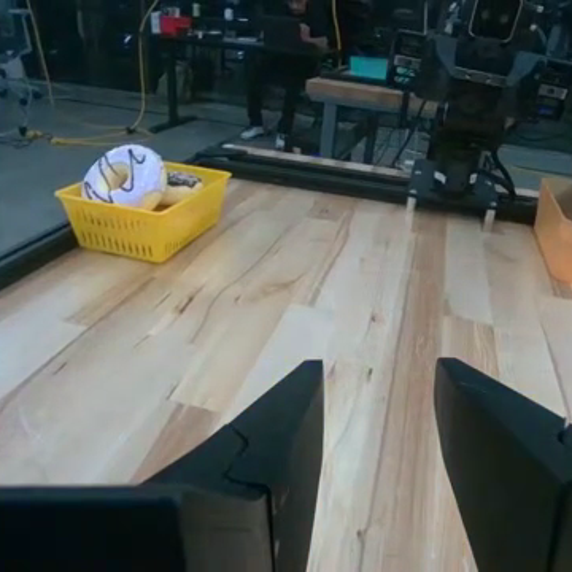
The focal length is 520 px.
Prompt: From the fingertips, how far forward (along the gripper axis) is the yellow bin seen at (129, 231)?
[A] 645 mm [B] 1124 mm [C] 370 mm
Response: C

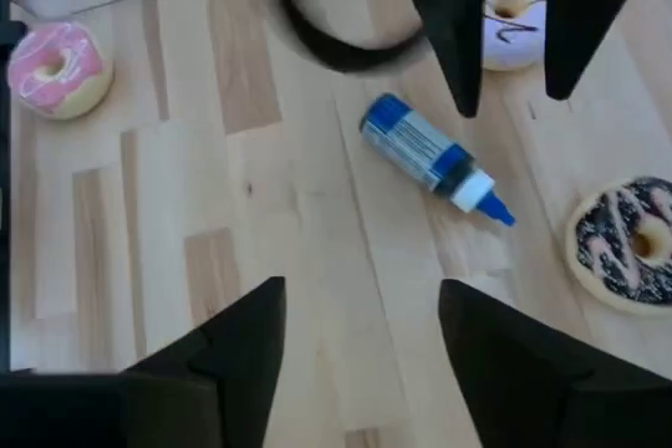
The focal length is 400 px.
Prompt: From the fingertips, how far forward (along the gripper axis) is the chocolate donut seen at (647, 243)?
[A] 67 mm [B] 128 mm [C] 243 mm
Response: B

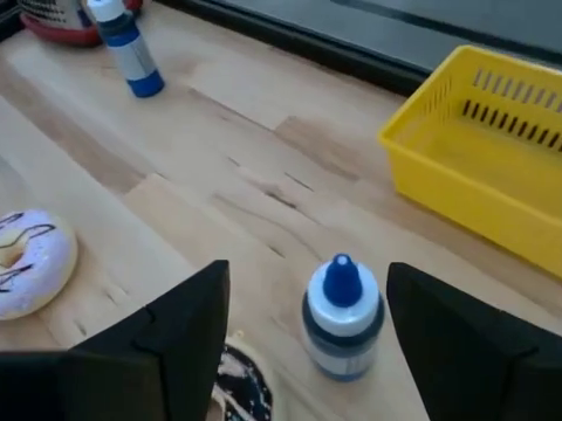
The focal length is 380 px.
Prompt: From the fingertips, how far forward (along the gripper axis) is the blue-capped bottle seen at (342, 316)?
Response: 24 mm

